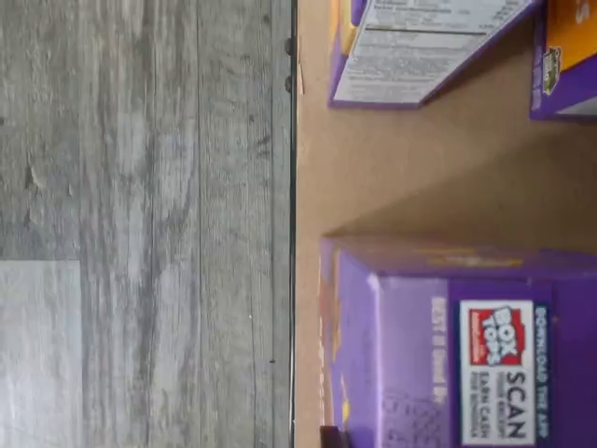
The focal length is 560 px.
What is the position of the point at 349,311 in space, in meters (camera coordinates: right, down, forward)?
(0.011, 0.019, 0.140)

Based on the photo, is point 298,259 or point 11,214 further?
point 11,214

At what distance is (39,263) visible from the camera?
14.33 inches

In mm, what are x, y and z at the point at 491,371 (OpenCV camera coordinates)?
(32, 24, 98)

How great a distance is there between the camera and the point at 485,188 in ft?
0.975

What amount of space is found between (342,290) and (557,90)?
17.3cm

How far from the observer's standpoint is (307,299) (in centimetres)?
30.0

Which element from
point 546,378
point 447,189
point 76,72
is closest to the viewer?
point 546,378

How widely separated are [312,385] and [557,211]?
159 millimetres

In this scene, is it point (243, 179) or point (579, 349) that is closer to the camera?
point (579, 349)

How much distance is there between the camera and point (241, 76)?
36.3 cm

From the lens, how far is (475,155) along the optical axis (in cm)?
29.6

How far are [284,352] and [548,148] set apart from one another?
0.660 ft

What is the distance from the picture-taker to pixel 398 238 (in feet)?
0.872

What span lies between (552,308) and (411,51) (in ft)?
0.389

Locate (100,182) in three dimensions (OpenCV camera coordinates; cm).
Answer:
(-13.2, -3.3, 36.3)

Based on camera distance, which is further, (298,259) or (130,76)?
(130,76)

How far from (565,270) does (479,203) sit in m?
0.199

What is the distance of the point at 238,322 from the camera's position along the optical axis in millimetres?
369

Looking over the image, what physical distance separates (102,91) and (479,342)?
32.7 cm

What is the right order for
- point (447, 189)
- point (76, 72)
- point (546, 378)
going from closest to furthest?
point (546, 378)
point (447, 189)
point (76, 72)

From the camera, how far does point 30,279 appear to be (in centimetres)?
36.4

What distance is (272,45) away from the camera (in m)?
0.362
